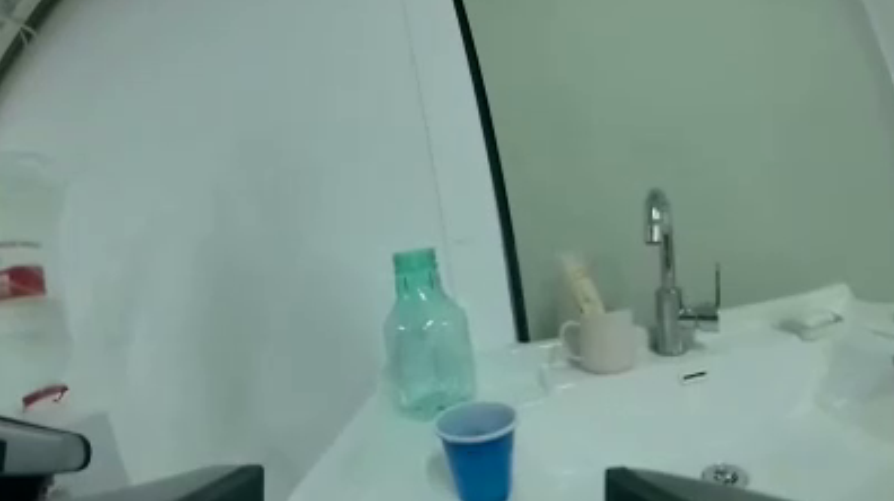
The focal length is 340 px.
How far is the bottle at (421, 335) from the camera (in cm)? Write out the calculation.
True size: about 12.0 cm
Edges: (384, 335), (468, 335)
Size in the image = 468 - 384 = 84 px
Depth = focal length * true size / size in the image = 340 * 12.0 / 84 = 48.6 cm
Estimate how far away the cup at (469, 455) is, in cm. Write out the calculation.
True size: about 5.6 cm
Edges: (445, 455), (513, 455)
Size in the image = 513 - 445 = 68 px
Depth = focal length * true size / size in the image = 340 * 5.6 / 68 = 28.0 cm
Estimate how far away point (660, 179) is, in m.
0.63
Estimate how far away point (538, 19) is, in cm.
63.7
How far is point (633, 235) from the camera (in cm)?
65.4
